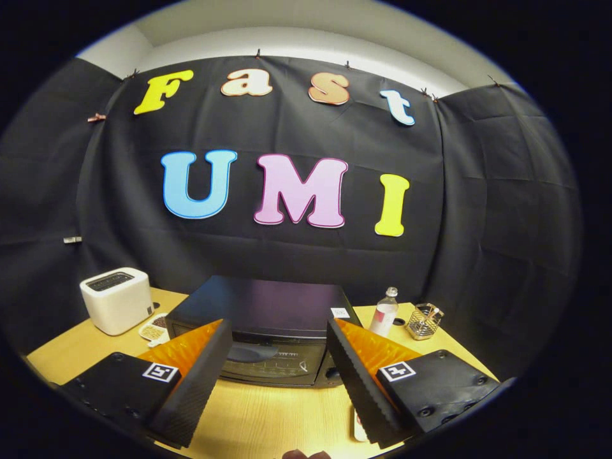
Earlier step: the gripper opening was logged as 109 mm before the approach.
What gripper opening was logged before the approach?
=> 109 mm
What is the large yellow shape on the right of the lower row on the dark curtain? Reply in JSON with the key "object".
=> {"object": "letter I"}
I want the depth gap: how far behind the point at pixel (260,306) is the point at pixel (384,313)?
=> Approximately 12.9 cm
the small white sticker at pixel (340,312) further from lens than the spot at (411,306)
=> No
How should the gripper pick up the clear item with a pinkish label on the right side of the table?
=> Grip its sides gently, keeping it upright.
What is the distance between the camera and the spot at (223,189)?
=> Approximately 77.0 cm
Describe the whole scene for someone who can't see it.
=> A two-fingered gripper with orange inner pads points at a dark boxy appliance on a light wooden table, with a white appliance to the left and a few small items to the right. Behind the table hangs a black curtain with large colourful letters spelling "Fast UMI".
